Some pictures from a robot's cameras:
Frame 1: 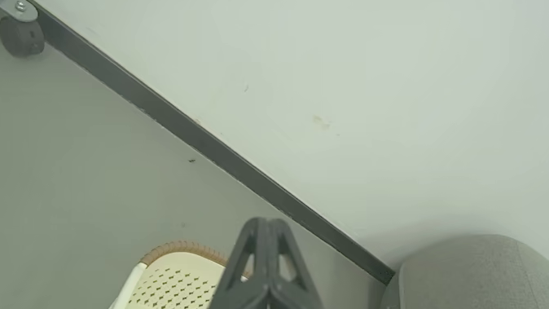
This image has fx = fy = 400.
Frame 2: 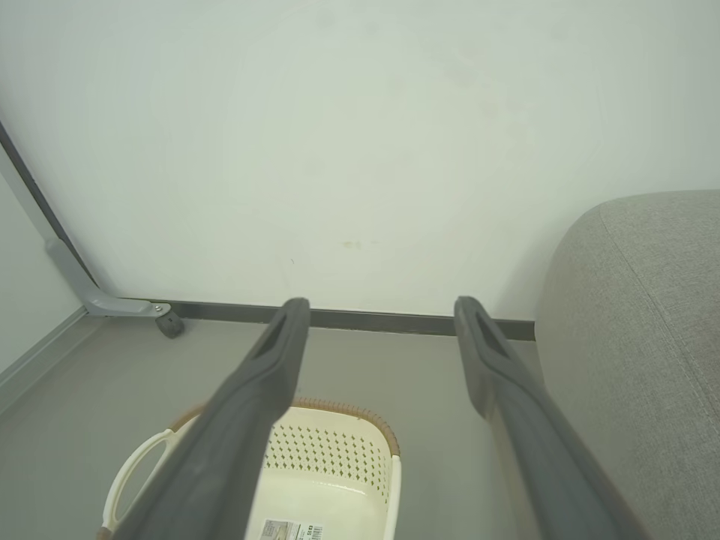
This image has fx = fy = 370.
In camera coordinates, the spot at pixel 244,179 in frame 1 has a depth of 76.5 centimetres.
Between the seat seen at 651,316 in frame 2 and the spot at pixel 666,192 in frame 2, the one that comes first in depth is the seat seen at 651,316 in frame 2.
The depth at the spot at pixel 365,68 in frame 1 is 60.9 centimetres.
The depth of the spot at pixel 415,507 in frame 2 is 47.1 centimetres.
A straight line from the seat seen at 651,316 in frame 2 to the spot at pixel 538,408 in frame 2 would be 28.3 centimetres long.
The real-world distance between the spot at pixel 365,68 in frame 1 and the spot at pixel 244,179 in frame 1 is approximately 30.3 centimetres.
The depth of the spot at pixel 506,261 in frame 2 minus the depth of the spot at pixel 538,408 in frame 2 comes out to 53.1 centimetres.
